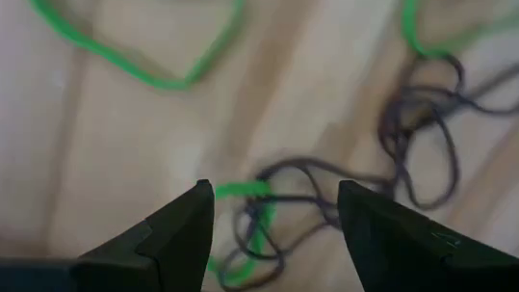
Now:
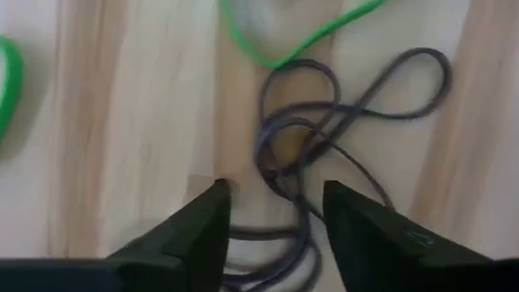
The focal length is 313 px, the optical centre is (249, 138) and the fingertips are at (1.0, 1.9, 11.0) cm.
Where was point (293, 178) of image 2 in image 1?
[401, 141]
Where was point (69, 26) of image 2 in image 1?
out of view
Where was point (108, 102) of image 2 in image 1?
[291, 54]
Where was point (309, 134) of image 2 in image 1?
[431, 110]
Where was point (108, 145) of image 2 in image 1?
[278, 88]
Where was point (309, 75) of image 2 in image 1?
[444, 66]
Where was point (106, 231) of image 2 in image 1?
[252, 154]
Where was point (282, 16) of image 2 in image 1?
[444, 15]
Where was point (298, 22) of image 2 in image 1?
[454, 22]
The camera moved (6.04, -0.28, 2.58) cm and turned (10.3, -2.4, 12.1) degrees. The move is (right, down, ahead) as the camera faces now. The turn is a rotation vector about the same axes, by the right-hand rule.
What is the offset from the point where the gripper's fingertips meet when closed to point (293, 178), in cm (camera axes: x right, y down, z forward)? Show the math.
In image 1: (401, 141)
Lens distortion: small
Without the rotation = (401, 141) rotated by (-10.3, 2.4, -12.1) degrees = (422, 164)
Disparity in x = 422 - 293 = 129 px
Pixels from centre = 422 - 249 = 173 px
Depth = (focal length × move right - pixels from centre × move ahead) / disparity = (313 × 6.04 - 173 × 2.58) / 129 = (1890.52 - 446.34) / 129 = 1444.18 / 129 = 11.2 cm
Right of the camera = (x - centre x) × depth / focal length = (293 - 249) × 11.2 / 313 = 1.6 cm
Down from the camera = (y - centre y) × depth / focal length = (178 - 138) × 11.2 / 313 = 1.4 cm
Offset = (right, down, depth) - fingertips = (1.6, 1.4, 11.2) - (1.0, 1.9, 11.0) = (0.6, -0.5, 0.2) cm
If I closed now, would that point be between the fingertips? yes
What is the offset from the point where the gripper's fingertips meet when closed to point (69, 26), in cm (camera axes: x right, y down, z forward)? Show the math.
In image 1: out of view, so can't triangulate
Depth by eye ≈ 9.0 cm
Right of the camera = (x - centre x) × depth / focal length = (69 - 249) × 9.0 / 313 = -5.2 cm
Down from the camera = (y - centre y) × depth / focal length = (26 - 138) × 9.0 / 313 = -3.2 cm
Offset = (right, down, depth) - fingertips = (-5.2, -3.2, 9.0) - (1.0, 1.9, 11.0) = (-6.2, -5.1, -2.0) cm
If I closed now, would that point be between the fingertips? no
